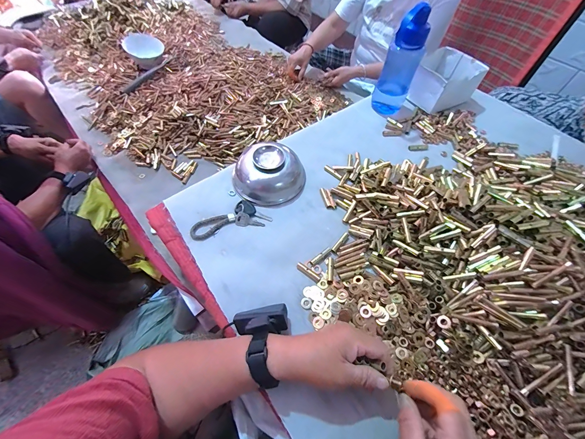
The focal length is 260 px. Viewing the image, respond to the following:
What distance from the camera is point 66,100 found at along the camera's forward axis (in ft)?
3.165

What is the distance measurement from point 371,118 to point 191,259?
51.1 centimetres

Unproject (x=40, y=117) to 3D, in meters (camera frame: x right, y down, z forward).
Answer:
(-1.064, -0.431, 1.110)

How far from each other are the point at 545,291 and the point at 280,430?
40.7cm

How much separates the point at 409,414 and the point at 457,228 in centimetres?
26.3

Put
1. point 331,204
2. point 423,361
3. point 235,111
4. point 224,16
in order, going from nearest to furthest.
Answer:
point 423,361
point 331,204
point 235,111
point 224,16

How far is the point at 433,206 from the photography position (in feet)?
1.372

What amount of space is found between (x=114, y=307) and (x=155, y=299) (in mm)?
150

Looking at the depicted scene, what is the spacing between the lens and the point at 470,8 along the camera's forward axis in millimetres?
1231

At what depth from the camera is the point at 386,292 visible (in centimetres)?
39.3

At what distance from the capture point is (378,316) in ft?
1.249

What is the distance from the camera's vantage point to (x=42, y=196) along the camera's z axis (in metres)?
0.655

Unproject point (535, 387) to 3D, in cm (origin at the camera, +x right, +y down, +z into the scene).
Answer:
(28.8, 19.9, 31.1)

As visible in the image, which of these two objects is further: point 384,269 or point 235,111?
point 235,111

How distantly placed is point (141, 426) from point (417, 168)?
1.836 feet

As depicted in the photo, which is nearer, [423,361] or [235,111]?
[423,361]

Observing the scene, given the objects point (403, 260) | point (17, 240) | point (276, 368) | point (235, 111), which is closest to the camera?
point (276, 368)

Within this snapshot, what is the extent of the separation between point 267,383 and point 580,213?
572 millimetres

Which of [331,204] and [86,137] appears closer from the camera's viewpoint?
[331,204]

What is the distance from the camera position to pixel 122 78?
995mm

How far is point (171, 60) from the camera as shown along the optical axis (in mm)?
1110

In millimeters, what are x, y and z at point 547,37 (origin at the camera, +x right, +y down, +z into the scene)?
(1037, -741, 1068)

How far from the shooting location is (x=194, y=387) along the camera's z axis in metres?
0.303
